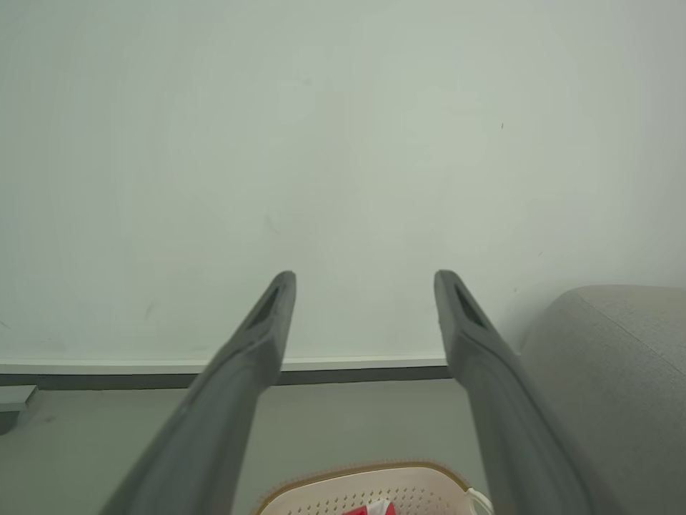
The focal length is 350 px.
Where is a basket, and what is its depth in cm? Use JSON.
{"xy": [361, 483], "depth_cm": 47.0}
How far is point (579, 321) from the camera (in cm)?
62.6
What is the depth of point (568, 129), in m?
0.648
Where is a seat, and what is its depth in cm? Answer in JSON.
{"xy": [674, 387], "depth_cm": 46.8}
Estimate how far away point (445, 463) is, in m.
0.639
